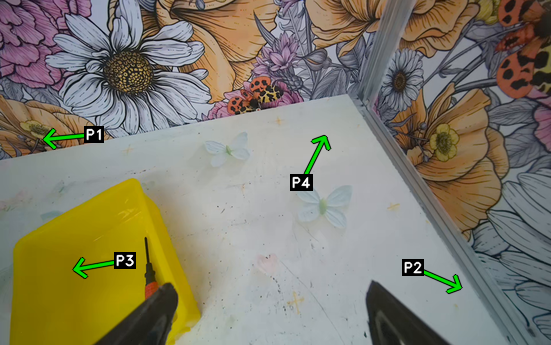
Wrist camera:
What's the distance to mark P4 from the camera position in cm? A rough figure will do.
45cm

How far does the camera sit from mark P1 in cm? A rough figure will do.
49cm

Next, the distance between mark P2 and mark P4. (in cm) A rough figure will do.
33cm

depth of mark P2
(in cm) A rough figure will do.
28cm

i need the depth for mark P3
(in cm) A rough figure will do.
33cm

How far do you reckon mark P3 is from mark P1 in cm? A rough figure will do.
38cm

